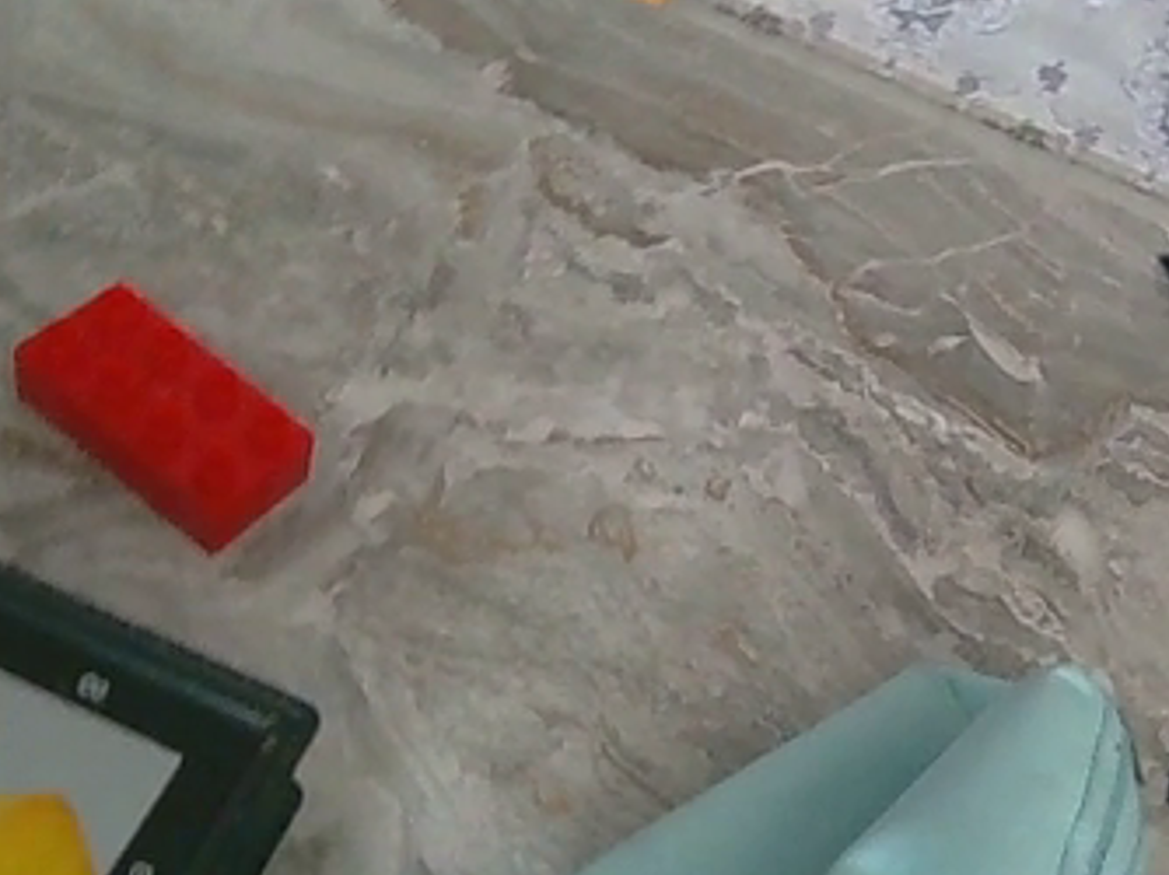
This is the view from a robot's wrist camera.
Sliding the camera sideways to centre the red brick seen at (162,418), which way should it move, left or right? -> Left.
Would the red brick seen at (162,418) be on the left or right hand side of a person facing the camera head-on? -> Right.
